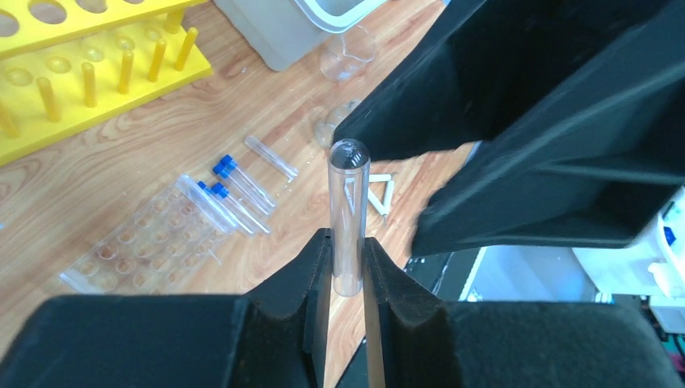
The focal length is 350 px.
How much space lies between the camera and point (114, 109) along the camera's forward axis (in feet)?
1.106

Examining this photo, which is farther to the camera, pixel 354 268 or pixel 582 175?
pixel 354 268

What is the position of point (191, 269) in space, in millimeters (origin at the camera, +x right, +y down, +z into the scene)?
(-161, 74, 356)

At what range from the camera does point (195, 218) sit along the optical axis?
0.367 m

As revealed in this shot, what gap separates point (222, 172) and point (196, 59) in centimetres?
13.3

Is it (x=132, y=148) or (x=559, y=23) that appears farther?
(x=132, y=148)

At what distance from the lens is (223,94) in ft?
1.375

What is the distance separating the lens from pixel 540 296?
71.1 cm

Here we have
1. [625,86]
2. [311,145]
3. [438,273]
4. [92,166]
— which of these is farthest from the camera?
[438,273]

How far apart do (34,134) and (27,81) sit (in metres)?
0.049

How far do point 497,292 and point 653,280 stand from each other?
39.3 cm

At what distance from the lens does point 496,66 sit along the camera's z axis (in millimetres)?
124

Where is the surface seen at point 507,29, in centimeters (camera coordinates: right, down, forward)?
(5.4, -5.7, 11.6)

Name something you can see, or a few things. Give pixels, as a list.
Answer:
- clear tube (349, 203)

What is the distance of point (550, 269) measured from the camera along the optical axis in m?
0.756

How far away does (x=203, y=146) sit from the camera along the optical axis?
15.44 inches

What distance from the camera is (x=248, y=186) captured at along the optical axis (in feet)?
1.337

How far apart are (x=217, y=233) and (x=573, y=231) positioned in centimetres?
34.5
